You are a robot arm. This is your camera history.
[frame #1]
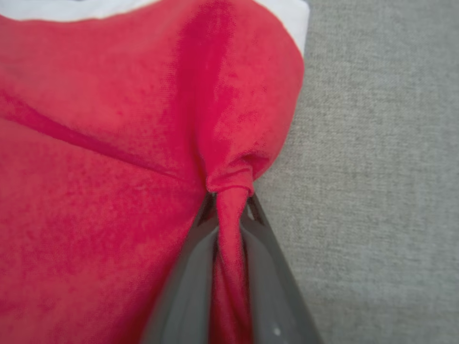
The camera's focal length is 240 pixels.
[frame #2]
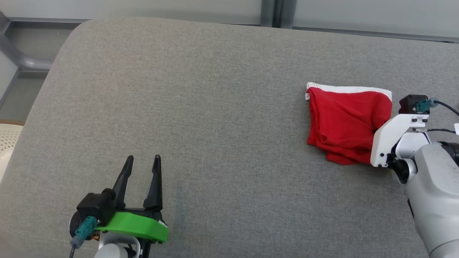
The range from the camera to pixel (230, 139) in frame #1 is 3.3 in.
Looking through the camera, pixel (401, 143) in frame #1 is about 4.0 in away.
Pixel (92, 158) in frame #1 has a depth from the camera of 3.8 in.
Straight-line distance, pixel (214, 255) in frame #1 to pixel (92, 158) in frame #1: 2.6 in.
